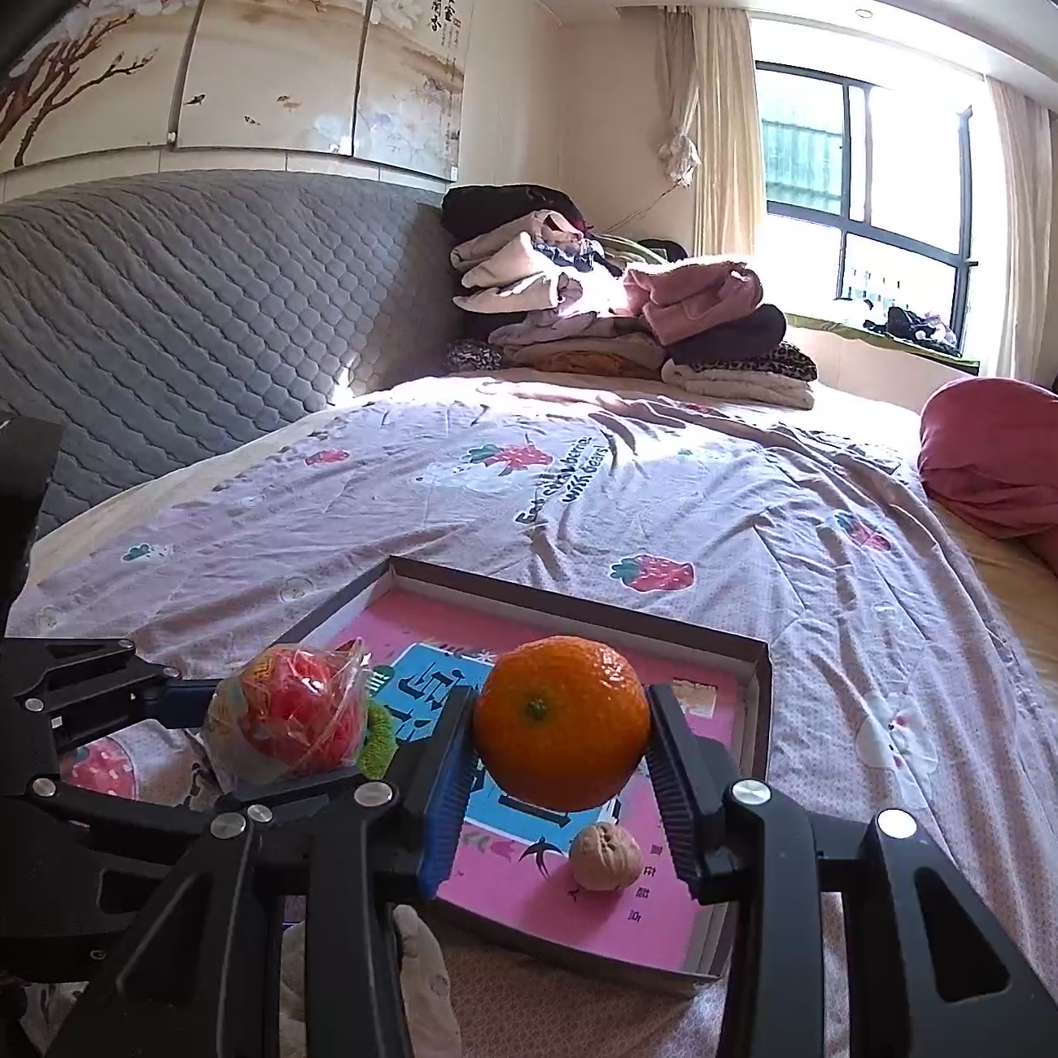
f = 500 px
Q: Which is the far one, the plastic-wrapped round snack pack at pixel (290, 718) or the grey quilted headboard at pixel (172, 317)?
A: The grey quilted headboard
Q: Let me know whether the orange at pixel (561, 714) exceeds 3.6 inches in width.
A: No
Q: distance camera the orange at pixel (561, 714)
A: 98 millimeters
